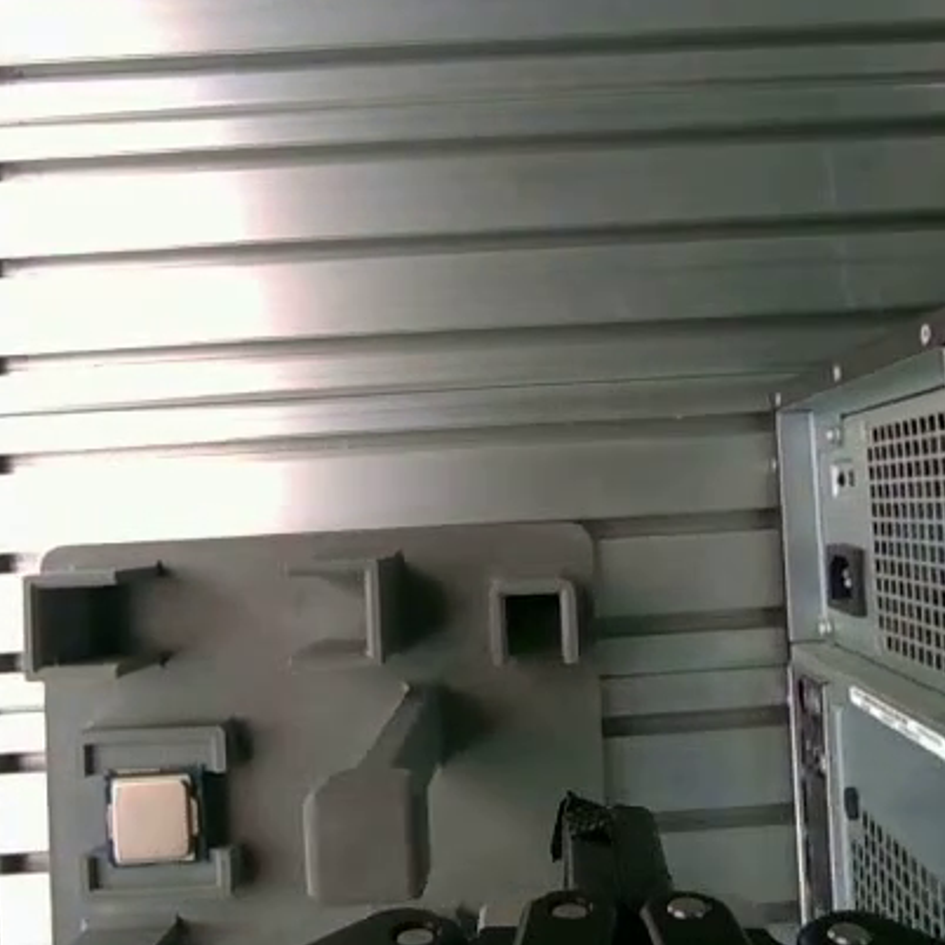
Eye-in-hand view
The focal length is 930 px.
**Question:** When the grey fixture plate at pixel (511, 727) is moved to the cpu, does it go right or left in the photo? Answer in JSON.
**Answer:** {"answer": "left"}

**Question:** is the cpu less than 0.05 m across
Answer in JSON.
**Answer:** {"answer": true}

